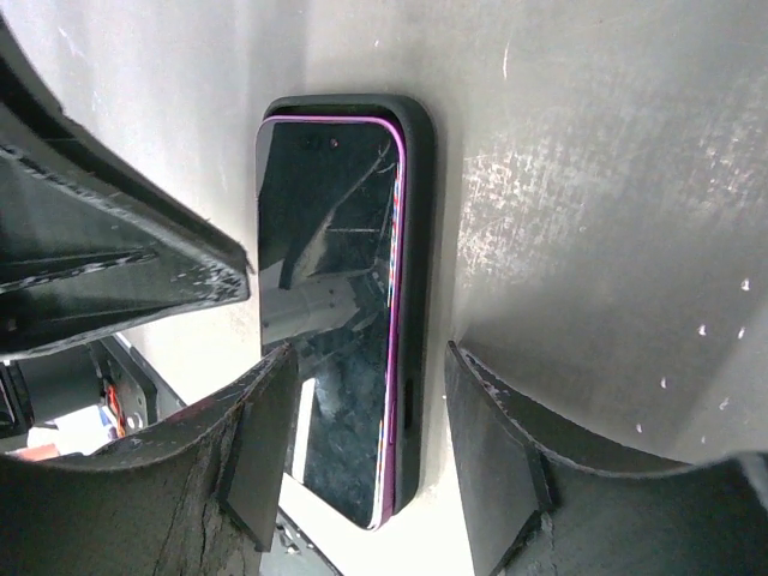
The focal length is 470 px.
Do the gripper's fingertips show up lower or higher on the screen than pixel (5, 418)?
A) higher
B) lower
A)
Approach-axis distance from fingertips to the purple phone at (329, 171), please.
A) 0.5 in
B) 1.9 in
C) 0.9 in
B)
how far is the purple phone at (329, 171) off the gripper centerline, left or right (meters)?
Left: 0.014 m.
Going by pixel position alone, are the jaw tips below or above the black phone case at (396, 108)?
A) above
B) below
B)
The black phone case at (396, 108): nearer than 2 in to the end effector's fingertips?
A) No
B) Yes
A)
